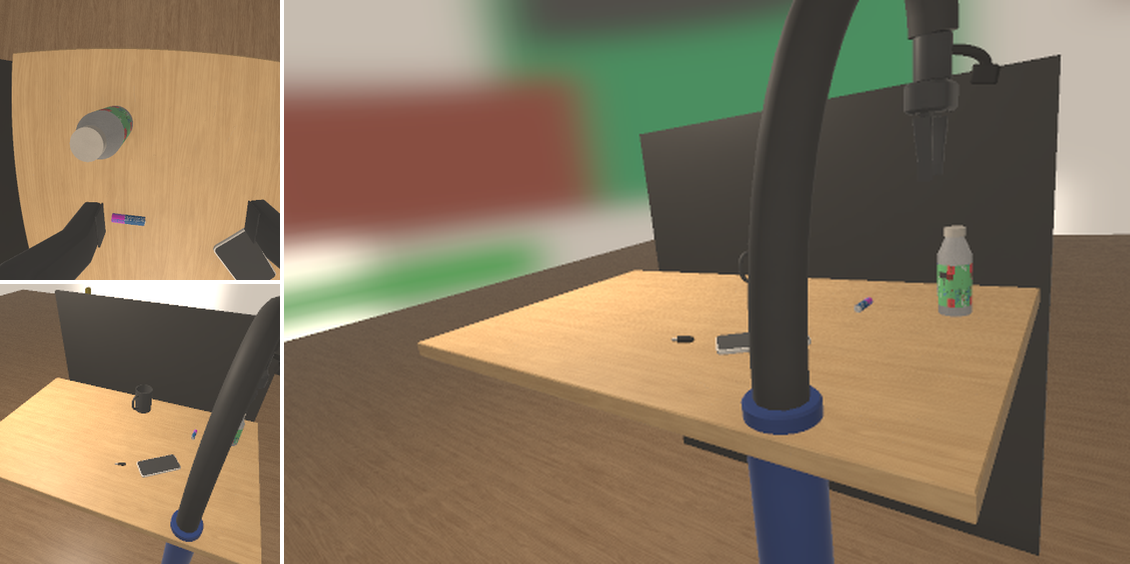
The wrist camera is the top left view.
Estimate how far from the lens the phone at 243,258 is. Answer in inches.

Approximately 14.2 inches

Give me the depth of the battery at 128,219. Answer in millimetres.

Approximately 355 millimetres

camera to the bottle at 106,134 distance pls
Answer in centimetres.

Approximately 22.3 centimetres

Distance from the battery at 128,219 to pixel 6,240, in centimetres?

Approximately 35.7 centimetres

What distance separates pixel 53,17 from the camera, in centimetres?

Approximately 94.0 centimetres

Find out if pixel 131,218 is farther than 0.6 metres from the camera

Nope

